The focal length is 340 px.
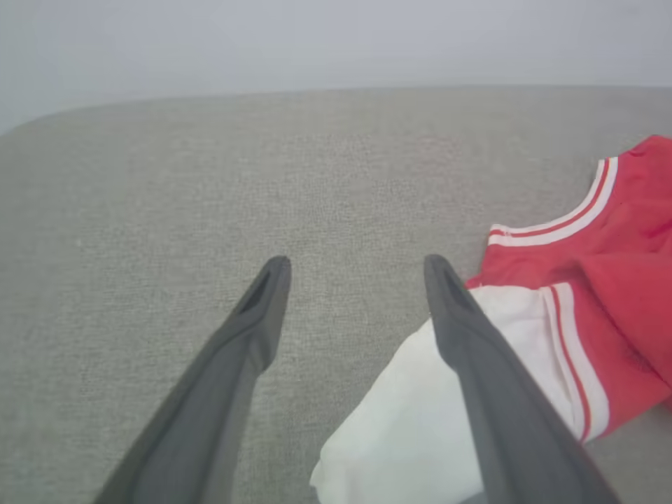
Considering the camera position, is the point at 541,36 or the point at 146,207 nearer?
the point at 146,207

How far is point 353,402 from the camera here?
172 millimetres

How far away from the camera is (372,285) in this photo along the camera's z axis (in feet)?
0.683

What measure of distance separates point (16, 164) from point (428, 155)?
37.5cm

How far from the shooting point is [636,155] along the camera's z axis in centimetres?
24.3

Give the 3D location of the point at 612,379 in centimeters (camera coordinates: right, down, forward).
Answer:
(12.2, 5.7, 14.0)

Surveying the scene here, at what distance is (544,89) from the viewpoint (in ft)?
1.269

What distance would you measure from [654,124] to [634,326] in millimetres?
324

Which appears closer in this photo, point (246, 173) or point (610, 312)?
point (610, 312)

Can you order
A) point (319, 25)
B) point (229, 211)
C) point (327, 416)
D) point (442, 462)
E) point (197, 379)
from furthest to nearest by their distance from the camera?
point (319, 25)
point (229, 211)
point (327, 416)
point (442, 462)
point (197, 379)

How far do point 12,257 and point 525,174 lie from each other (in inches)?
14.99

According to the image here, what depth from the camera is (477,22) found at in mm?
505

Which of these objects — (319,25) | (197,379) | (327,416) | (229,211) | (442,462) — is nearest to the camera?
(197,379)

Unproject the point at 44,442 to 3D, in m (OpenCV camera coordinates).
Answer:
(-0.136, 0.089, 0.168)

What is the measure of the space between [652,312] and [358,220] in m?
0.171

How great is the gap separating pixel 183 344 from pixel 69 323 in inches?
2.78

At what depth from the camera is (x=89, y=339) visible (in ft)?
0.650

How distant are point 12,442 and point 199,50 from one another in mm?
528

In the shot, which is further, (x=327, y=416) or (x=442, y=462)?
(x=327, y=416)

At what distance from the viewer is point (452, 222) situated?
23.7cm

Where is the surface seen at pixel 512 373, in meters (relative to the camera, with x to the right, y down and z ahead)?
(0.034, 0.023, 0.063)

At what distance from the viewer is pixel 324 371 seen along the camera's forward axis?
0.181 m

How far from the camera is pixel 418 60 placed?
1.781 ft
